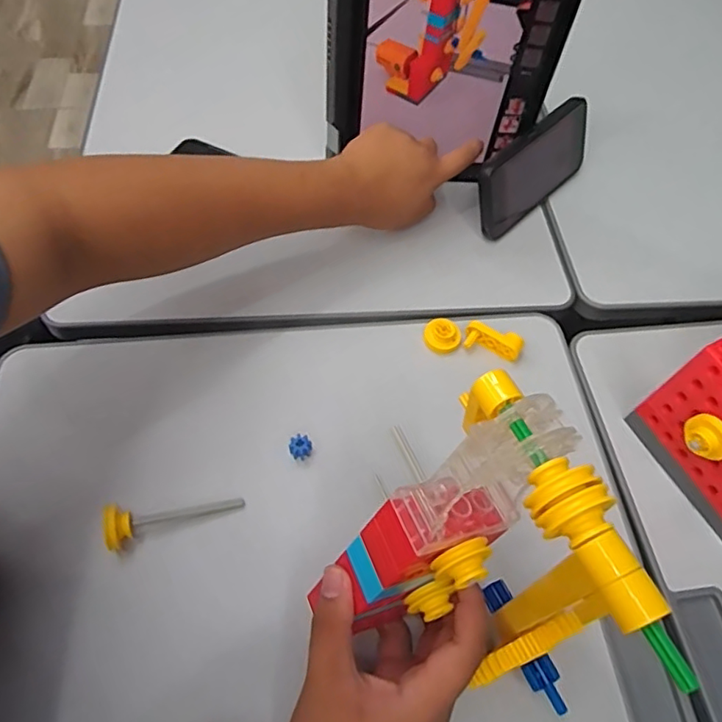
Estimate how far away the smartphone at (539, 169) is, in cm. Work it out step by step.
Edges: (584, 98), (485, 237)
True size parallel to the image plane ≈ 17.6 cm
Size in the image = √((584 - 485)² + (237 - 98)²) = 171 px
Focal length ≈ 560 px
Distance = focal length × true size / size in the image = 560 × 17.6 / 171 = 57.6 cm
